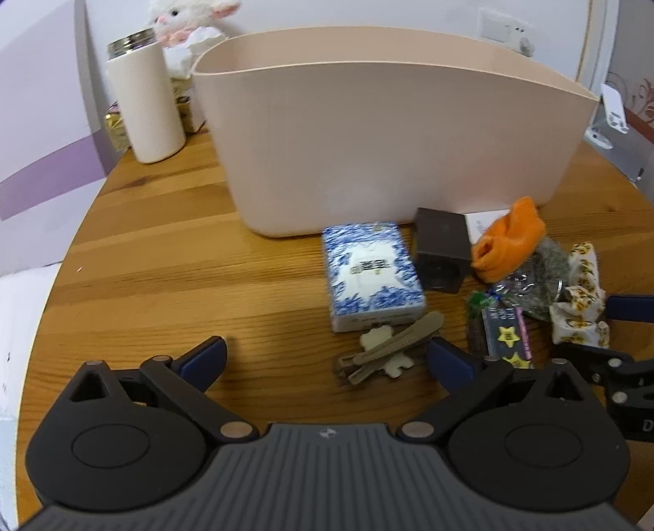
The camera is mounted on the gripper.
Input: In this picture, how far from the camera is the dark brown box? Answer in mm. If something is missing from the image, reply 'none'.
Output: 157 mm
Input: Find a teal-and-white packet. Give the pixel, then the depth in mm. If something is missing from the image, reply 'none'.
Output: none
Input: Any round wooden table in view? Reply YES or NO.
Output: YES
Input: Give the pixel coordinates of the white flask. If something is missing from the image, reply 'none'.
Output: column 147, row 104
